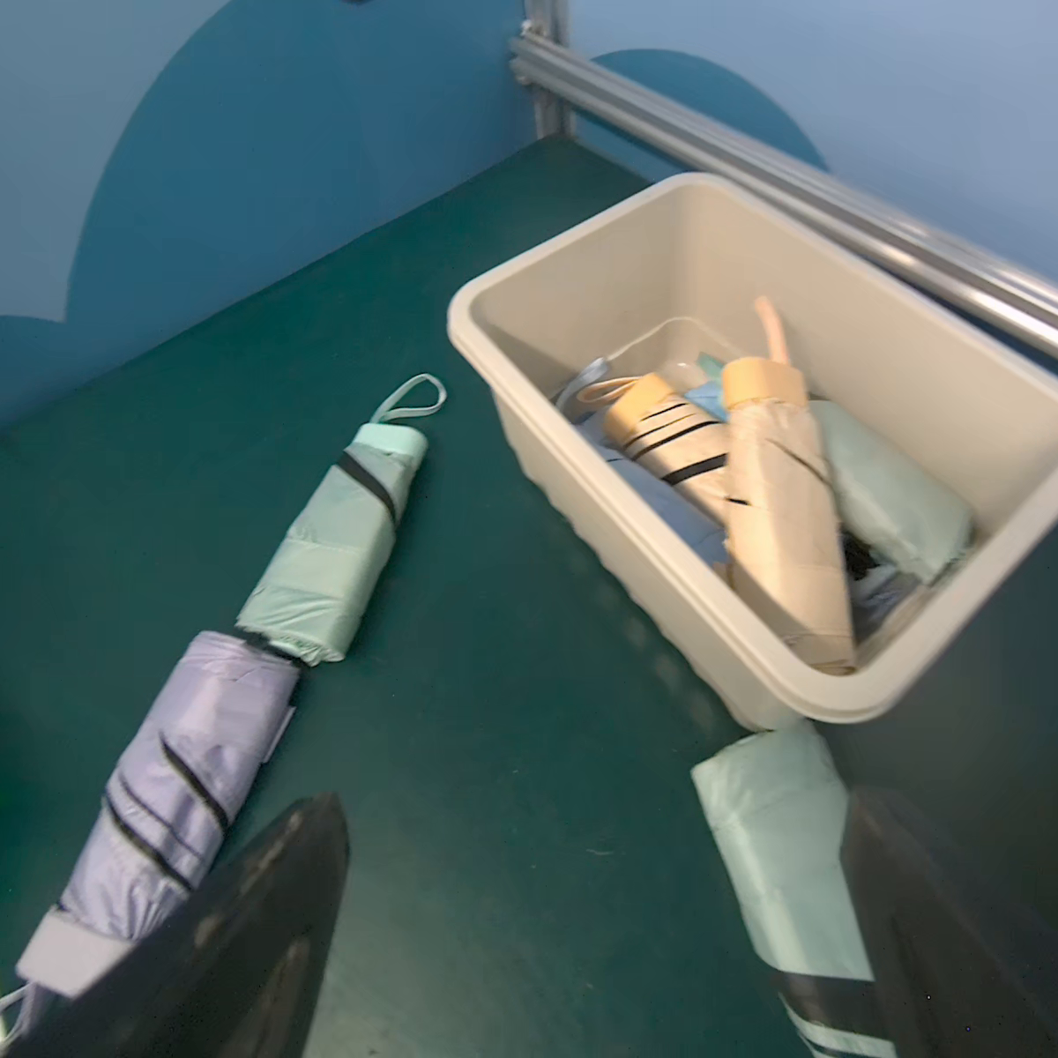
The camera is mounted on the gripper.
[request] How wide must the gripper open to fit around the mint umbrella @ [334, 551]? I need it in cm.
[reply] 6.5 cm
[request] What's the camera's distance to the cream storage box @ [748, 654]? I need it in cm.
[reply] 24.1 cm
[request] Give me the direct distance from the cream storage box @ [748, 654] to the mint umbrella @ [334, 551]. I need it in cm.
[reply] 27.5 cm
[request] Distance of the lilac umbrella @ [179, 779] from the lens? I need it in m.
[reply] 0.311 m
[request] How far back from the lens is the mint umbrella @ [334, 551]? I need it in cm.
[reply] 38.8 cm
